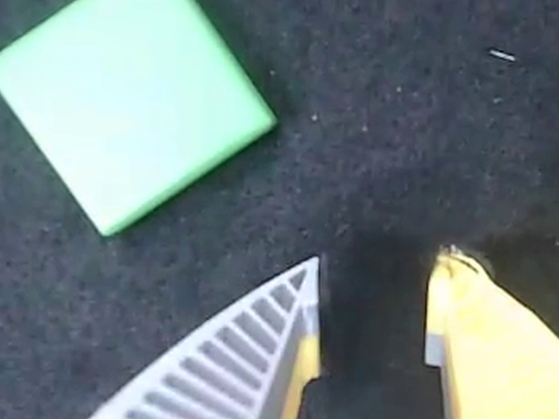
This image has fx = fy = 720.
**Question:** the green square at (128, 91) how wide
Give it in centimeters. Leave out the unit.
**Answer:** 3.5

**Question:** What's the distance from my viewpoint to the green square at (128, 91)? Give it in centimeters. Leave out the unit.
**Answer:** 11.8

